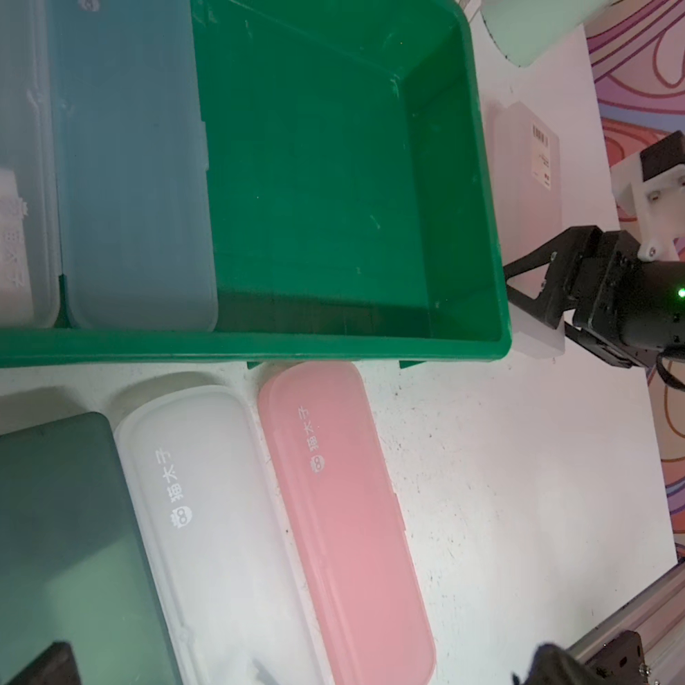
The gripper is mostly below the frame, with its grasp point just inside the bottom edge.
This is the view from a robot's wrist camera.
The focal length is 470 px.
Where does the pink case @ (318, 422) sit, left or right, with respect to the gripper?
=> right
The frosted case @ (225, 580) sits on which side of the fingers, left or right?
=> left
Along the line the hand is pointing, how far ahead of the fingertips does the pink case @ (318, 422) lie in centimeters? No need to be exact.
=> 19 centimetres
how far forward along the approach axis is the frosted case @ (225, 580) relative to the finger tips
[centimeters] No need to be exact.
=> 12 centimetres
